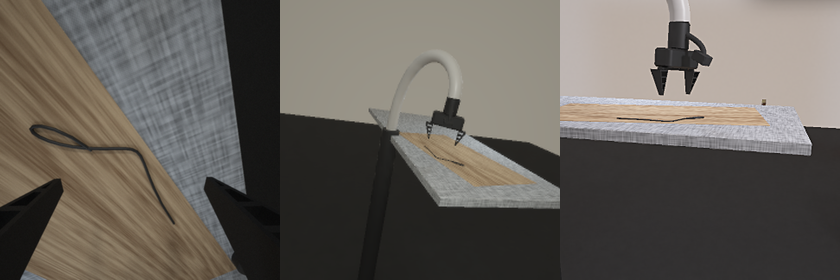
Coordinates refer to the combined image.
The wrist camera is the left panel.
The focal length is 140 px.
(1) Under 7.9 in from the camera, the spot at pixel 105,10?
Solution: yes
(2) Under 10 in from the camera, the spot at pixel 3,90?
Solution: yes
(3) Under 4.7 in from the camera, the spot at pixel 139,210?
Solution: no
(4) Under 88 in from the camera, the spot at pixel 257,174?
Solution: yes
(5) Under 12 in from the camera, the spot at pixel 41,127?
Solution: yes
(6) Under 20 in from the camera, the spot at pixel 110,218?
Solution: yes
